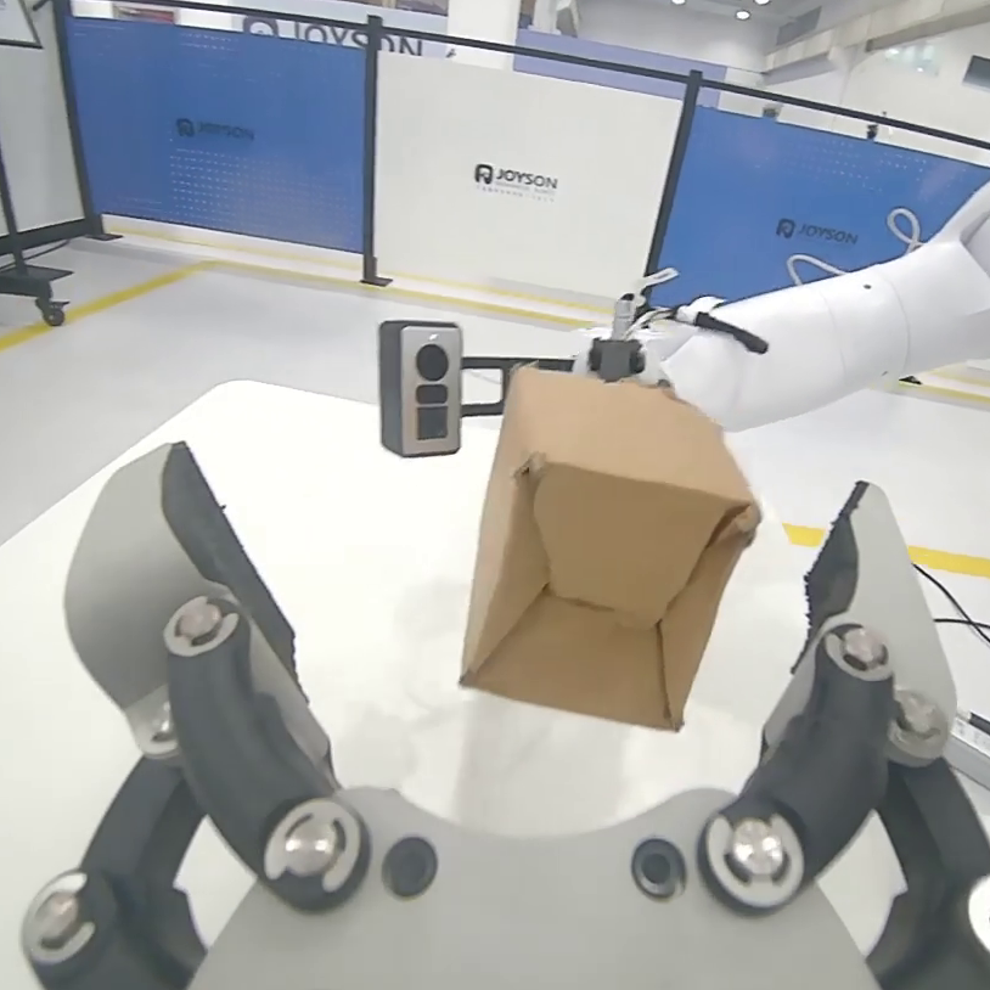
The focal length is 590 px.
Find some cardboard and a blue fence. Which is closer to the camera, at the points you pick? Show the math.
Cardboard: pixel (596, 636), depth ~ 19.0 cm
Blue fence: pixel (240, 133), depth ~ 270.5 cm
Comparison: 19.0 < 270.5
Closer to the camera: cardboard
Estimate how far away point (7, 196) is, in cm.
227.7
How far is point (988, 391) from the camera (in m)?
3.074
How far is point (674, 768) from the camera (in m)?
0.329
